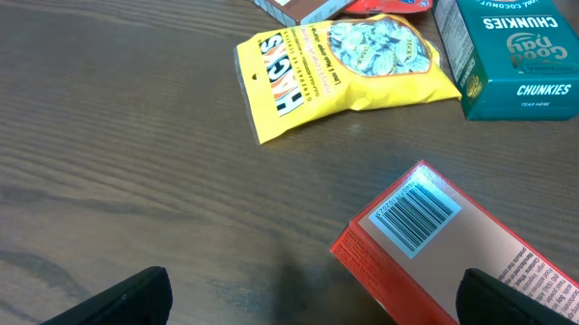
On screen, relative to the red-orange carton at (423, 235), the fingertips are lower.
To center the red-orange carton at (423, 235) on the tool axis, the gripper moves 2.2 in to the right and 0.9 in down.
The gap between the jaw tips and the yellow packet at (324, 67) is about 7.2 in.
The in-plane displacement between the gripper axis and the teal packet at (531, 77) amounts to 5.9 in to the right and 1.5 in up.
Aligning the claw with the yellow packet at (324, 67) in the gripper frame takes 0.4 in to the right and 1.6 in up.
